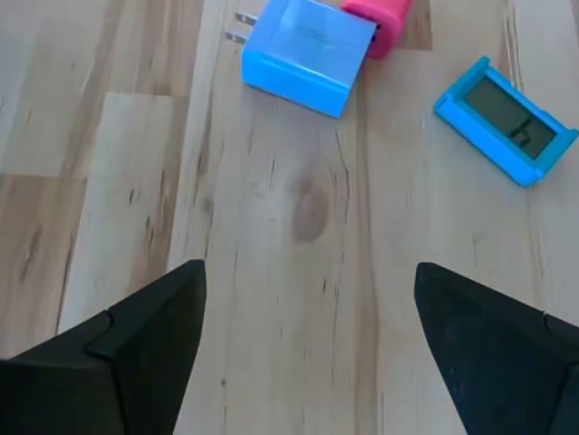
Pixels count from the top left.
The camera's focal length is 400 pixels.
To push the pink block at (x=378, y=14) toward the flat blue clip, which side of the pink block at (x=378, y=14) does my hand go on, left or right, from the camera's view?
left

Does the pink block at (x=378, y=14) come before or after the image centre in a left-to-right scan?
after

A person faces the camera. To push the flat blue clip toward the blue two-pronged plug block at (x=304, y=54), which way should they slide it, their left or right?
right

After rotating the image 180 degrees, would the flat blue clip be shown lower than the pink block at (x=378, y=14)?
no

